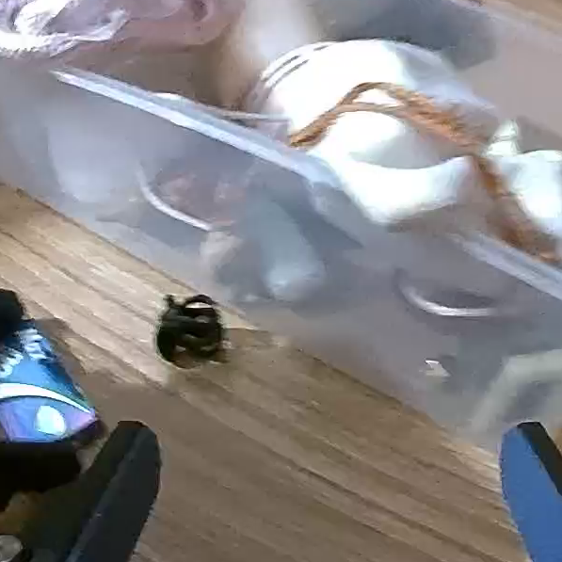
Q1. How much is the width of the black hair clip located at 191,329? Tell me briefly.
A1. About 0.023 meters.

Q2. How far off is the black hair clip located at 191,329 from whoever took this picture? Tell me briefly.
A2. 0.176 meters or so.

